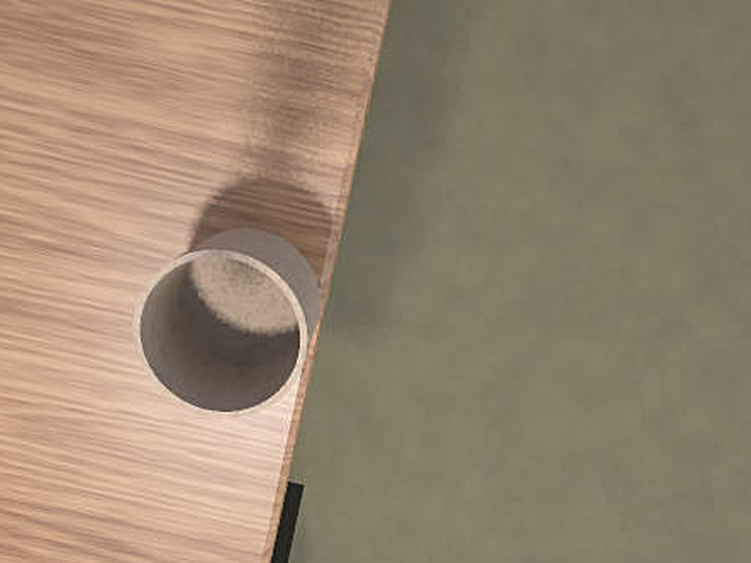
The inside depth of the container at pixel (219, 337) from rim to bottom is 2.9 cm.
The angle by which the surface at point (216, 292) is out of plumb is 90°.
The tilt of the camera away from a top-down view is 12°.
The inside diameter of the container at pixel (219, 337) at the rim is 3.3 cm.
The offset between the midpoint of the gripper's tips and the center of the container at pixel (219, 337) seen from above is 3.8 cm.
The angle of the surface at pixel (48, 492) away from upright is 90°.
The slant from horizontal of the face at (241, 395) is 90°.
